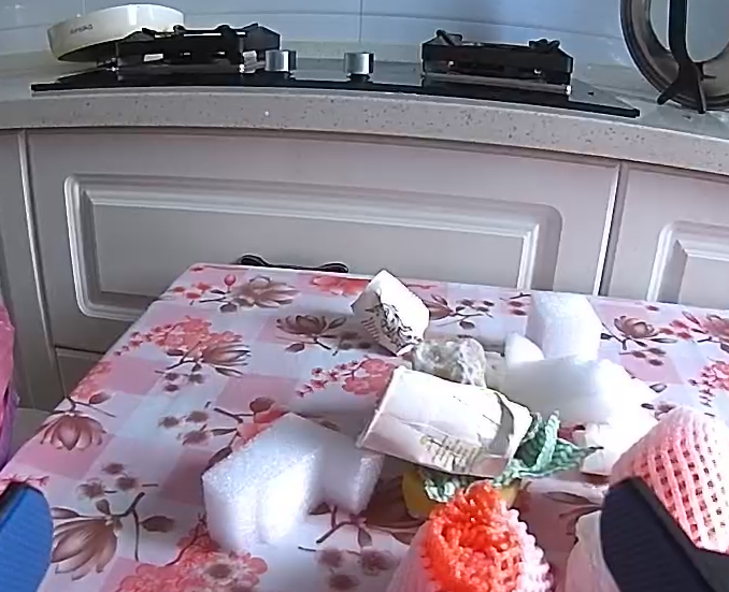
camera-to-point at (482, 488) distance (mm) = 324
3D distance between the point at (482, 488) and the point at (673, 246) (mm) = 524
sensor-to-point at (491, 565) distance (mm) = 287
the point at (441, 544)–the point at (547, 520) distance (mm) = 136
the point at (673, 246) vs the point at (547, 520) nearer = point at (547, 520)
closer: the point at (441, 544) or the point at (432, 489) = point at (441, 544)
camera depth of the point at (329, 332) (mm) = 626
